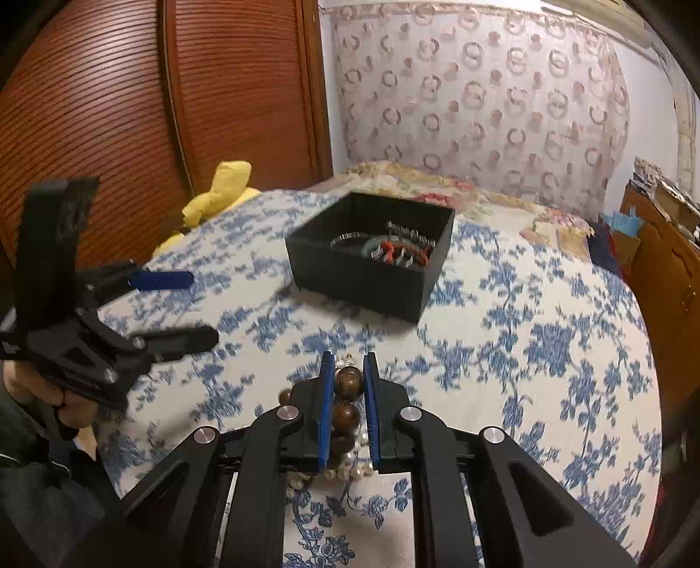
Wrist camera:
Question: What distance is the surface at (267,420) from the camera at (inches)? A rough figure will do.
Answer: 3 inches

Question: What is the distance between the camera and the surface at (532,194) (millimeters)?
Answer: 1573 millimeters

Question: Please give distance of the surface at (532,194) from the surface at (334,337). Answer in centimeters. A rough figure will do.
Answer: 209 centimeters

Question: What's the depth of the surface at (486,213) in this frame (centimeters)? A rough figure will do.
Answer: 101 centimeters

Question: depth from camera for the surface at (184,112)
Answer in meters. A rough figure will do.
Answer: 0.62 meters

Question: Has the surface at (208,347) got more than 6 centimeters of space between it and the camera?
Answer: yes

